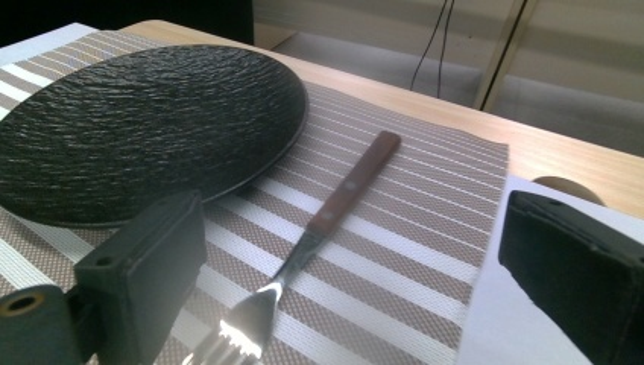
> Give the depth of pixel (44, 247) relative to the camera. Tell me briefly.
17.6 centimeters.
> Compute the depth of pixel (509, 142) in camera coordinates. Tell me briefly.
That's 27.3 centimeters.
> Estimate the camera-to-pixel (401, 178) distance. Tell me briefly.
I'd say 21.3 centimeters.
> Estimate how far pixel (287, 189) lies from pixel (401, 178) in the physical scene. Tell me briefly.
7.3 centimeters
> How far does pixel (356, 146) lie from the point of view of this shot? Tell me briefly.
23.6 centimeters or so.
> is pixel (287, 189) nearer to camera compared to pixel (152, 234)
No.
